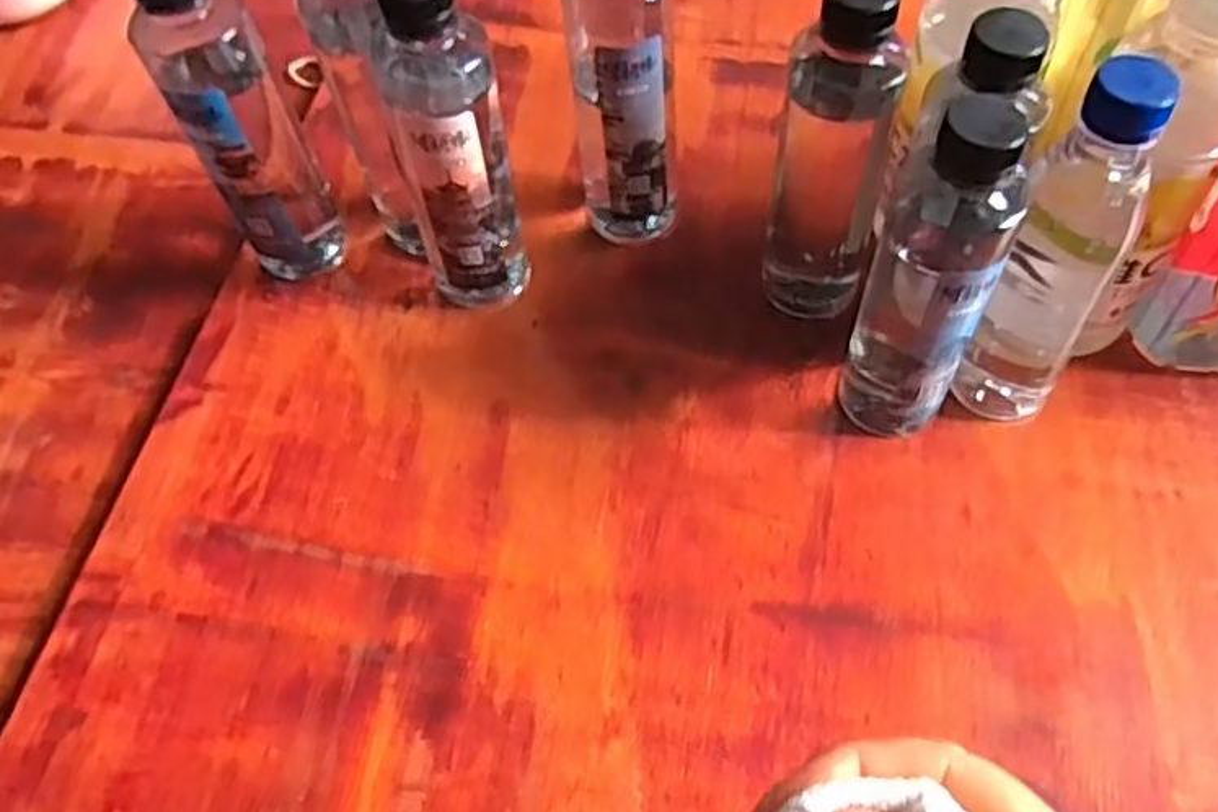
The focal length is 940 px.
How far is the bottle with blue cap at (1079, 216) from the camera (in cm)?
43.0
